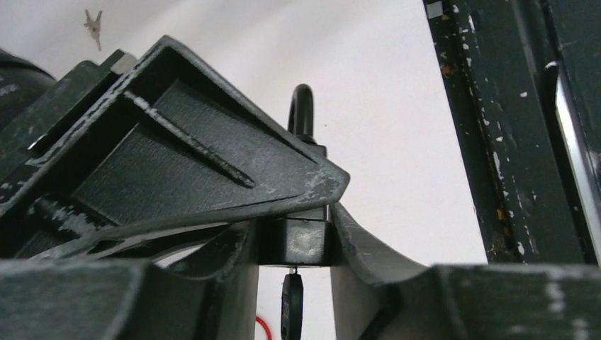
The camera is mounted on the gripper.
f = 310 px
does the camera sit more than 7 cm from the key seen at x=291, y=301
Yep
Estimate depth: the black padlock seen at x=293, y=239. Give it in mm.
111 mm
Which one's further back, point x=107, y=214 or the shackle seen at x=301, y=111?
The shackle seen at x=301, y=111
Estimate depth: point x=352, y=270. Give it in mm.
74 mm
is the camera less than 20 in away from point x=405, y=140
Yep
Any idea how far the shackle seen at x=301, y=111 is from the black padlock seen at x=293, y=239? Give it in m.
0.055 m
